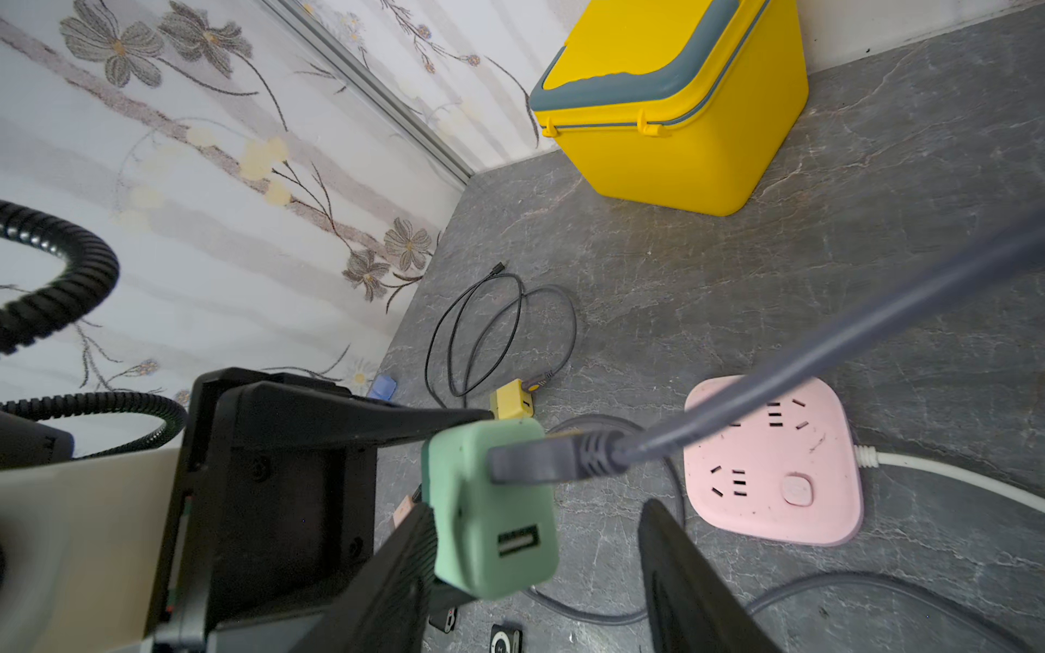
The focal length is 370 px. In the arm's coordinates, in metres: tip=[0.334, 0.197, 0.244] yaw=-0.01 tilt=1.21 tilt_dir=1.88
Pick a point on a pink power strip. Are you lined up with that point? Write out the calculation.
Pink power strip: at (774, 459)
Going straight down, the gripper lands at: (532, 526)
Offset right in the picture ≈ 0.033 m
Offset up in the picture ≈ 0.056 m
Picture right, in the arm's axes = (cos(yaw), sin(yaw)) = (cos(-0.01), sin(-0.01)) = (1.000, -0.010)
Picture up, in the arm's axes = (-sin(yaw), cos(yaw)) = (0.010, 1.000)
Move = offset right * picture right + offset up * picture up = 0.033 * (1.000, -0.010) + 0.056 * (0.010, 1.000) = (0.034, 0.056) m
Goal = tip + move = (0.334, 0.197) + (0.034, 0.056) = (0.368, 0.253) m
Length of the move = sqrt(0.034^2 + 0.056^2) = 0.066 m
Lined up (within 0.02 m)? 0.066 >= 0.02, so no
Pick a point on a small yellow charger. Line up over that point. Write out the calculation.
Small yellow charger: at (511, 399)
Going straight down, the gripper lands at: (532, 526)
Offset right in the picture ≈ -0.196 m
Offset up in the picture ≈ 0.159 m
Picture right, in the arm's axes = (cos(yaw), sin(yaw)) = (cos(-0.01), sin(-0.01)) = (1.000, -0.010)
Picture up, in the arm's axes = (-sin(yaw), cos(yaw)) = (0.010, 1.000)
Move = offset right * picture right + offset up * picture up = -0.196 * (1.000, -0.010) + 0.159 * (0.010, 1.000) = (-0.194, 0.161) m
Goal = tip + move = (0.334, 0.197) + (-0.194, 0.161) = (0.140, 0.358) m
Length of the move = sqrt((-0.194)^2 + 0.161^2) = 0.252 m
Lined up before the move (within 0.02 m)? 0.252 >= 0.02, so no
